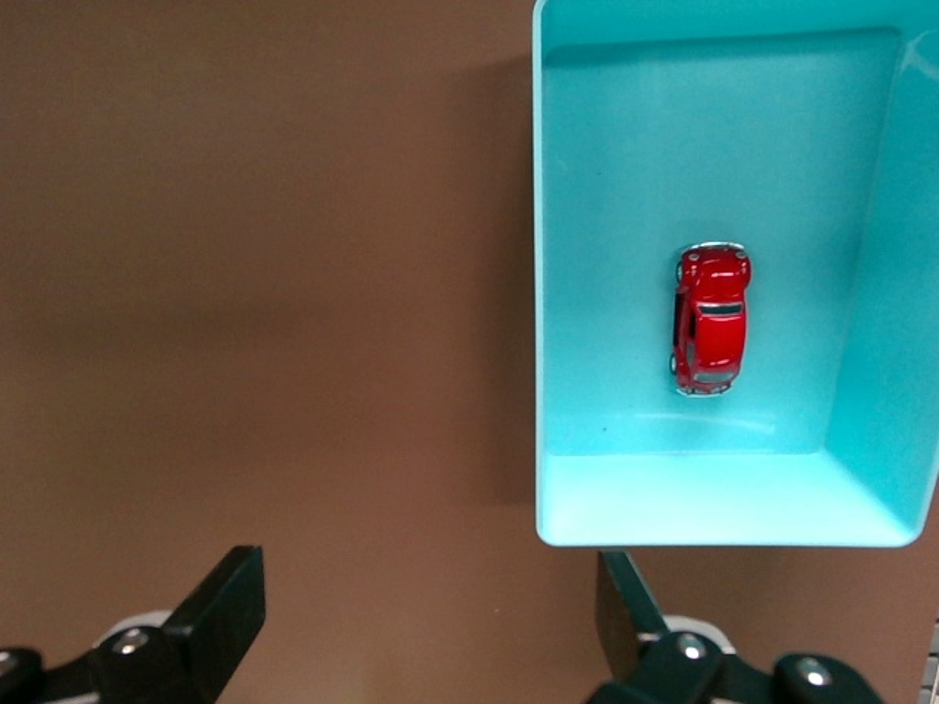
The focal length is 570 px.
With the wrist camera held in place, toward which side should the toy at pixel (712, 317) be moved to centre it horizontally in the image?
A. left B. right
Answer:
A.
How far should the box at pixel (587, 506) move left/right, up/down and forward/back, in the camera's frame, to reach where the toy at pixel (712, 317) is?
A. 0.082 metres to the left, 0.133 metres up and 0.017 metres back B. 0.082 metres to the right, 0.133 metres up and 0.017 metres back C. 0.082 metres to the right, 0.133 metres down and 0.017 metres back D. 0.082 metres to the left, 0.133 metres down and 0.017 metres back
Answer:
B.
